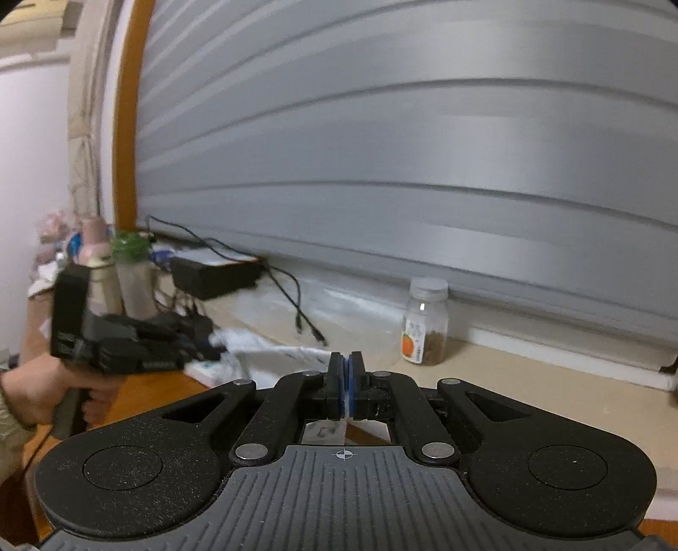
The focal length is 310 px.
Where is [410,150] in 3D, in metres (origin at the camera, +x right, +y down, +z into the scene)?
(0.068, -0.136, 0.300)

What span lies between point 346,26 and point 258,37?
0.180m

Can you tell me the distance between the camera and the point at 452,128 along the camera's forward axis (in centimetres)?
26.9

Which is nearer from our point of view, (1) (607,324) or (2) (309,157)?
(1) (607,324)

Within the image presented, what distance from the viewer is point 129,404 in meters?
0.363

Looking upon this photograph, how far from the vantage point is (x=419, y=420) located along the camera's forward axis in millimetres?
67

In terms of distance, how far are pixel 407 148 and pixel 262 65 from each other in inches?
11.14

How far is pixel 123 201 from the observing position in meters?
0.830

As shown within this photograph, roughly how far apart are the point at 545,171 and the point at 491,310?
0.156 m

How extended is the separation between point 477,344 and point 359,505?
12.77 inches

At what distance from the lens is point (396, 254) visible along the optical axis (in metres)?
0.339

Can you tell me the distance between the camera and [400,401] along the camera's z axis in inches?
3.04

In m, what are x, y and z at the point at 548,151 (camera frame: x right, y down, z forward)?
(0.184, -0.119, 0.223)

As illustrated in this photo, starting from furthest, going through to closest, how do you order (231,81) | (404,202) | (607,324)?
(231,81) > (404,202) > (607,324)

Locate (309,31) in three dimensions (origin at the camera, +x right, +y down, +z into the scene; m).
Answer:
(-0.047, -0.339, 0.323)

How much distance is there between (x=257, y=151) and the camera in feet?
1.422

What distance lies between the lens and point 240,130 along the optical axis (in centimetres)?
44.6

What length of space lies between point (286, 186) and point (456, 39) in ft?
0.947

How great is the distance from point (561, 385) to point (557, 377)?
1.3cm

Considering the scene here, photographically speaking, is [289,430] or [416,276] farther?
[416,276]

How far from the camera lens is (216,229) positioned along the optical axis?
55.1 cm

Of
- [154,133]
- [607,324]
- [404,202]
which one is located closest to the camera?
[607,324]

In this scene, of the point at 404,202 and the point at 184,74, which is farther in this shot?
the point at 184,74
